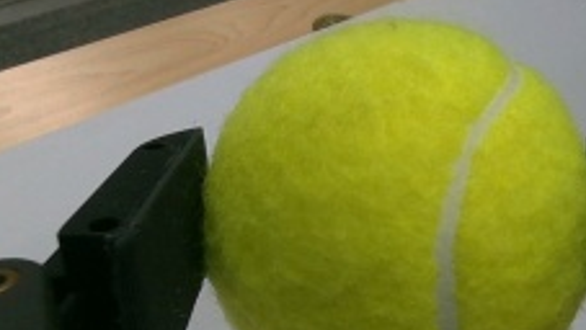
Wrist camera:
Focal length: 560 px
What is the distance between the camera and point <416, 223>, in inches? 3.1 inches
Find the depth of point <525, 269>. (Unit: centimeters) 7.9 centimeters
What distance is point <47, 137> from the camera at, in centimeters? 34.7 centimeters
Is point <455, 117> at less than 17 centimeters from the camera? Yes
